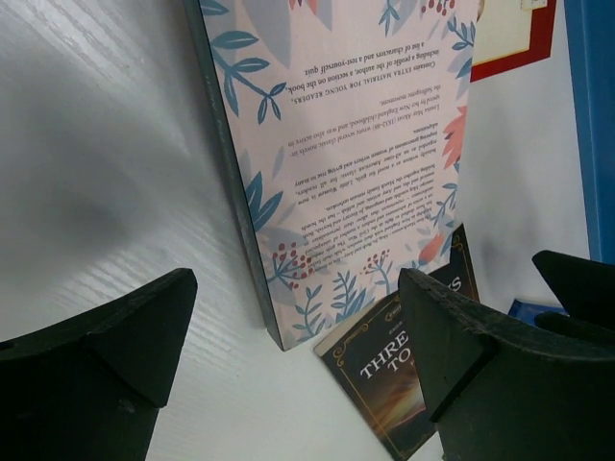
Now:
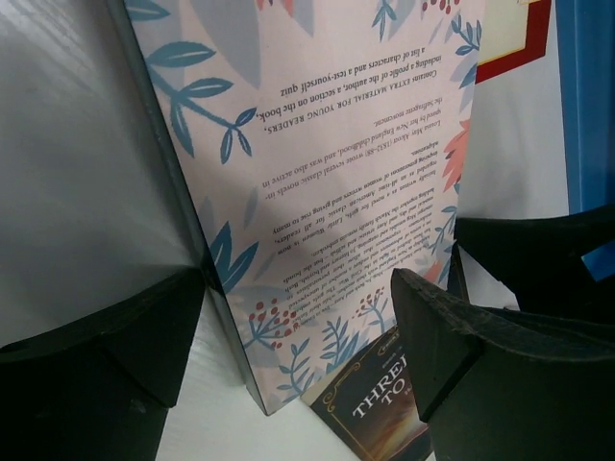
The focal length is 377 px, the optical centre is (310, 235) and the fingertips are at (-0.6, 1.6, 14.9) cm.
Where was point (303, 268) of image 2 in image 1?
[318, 220]
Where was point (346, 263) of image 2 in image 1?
[355, 222]
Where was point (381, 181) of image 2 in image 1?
[387, 152]
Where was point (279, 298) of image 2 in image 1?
[297, 242]
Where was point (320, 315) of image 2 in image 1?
[332, 265]
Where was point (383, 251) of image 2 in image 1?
[388, 216]
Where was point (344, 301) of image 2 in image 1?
[353, 256]
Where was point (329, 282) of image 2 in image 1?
[340, 236]
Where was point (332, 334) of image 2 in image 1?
[342, 286]
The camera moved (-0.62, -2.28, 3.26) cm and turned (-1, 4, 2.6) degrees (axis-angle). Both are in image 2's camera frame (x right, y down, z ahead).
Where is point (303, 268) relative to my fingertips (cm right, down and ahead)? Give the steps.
Match in image 1: (318, 220)
Lens distortion: small
With the camera's turn undone = (318, 220) rotated by (1, -4, -2.6) degrees = (291, 214)
Shift in y = 214 - 268 = -54 px
Pixels from centre = 214 - 235 = -21 px
Depth = (focal length × move down - pixels from centre × move ahead) / shift = (377 × (-2.28) - (-21) × 3.26) / (-54) = (-859.56 - (-68.46)) / (-54) = -791.1 / (-54) = 14.7 cm
Right of the camera = (x - centre x) × depth / focal length = (303 - 310) × 14.7 / 377 = -0.3 cm
Down from the camera = (y - centre y) × depth / focal length = (268 - 235) × 14.7 / 377 = 1.3 cm
Offset = (right, down, depth) - fingertips = (-0.3, 1.3, 14.7) - (-0.6, 1.6, 14.9) = (0.3, -0.3, -0.2) cm
Between the fingers? yes
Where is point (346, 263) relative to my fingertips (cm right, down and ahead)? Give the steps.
Match in image 1: (355, 222)
Lens distortion: small
With the camera's turn undone = (355, 222) rotated by (1, -4, -2.6) degrees = (328, 214)
Shift in y = 214 - 263 = -49 px
Pixels from centre = 214 - 235 = -21 px
Depth = (focal length × move down - pixels from centre × move ahead) / shift = (377 × (-2.28) - (-21) × 3.26) / (-49) = (-859.56 - (-68.46)) / (-49) = -791.1 / (-49) = 16.1 cm
Right of the camera = (x - centre x) × depth / focal length = (346 - 310) × 16.1 / 377 = 1.5 cm
Down from the camera = (y - centre y) × depth / focal length = (263 - 235) × 16.1 / 377 = 1.2 cm
Offset = (right, down, depth) - fingertips = (1.5, 1.2, 16.1) - (-0.6, 1.6, 14.9) = (2.1, -0.4, 1.2) cm
Between the fingers? maybe
